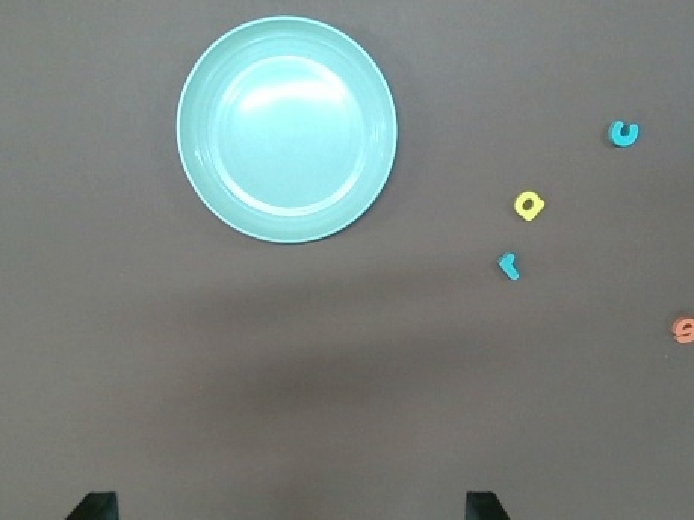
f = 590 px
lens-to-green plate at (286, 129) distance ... 54.3 cm
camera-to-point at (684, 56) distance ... 55.1 cm
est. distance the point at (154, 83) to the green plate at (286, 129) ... 12.8 cm
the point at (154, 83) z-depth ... 53.8 cm
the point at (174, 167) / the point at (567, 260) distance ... 39.1 cm
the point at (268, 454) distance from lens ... 60.8 cm
